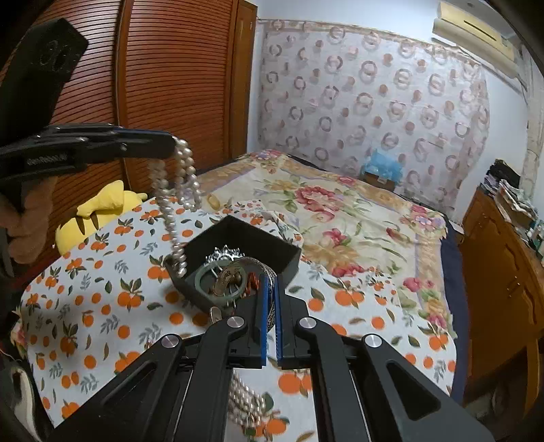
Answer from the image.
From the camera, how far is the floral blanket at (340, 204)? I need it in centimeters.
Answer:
Its depth is about 105.4 centimeters.
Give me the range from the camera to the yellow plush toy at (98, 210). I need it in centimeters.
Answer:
Roughly 54.7 centimeters.
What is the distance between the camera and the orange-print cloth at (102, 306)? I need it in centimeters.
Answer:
The orange-print cloth at (102, 306) sits about 22.2 centimeters away.
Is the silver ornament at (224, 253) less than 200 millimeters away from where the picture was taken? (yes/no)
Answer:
No
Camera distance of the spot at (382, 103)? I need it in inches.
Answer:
Roughly 55.6 inches.
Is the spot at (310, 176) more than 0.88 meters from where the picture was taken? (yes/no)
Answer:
Yes
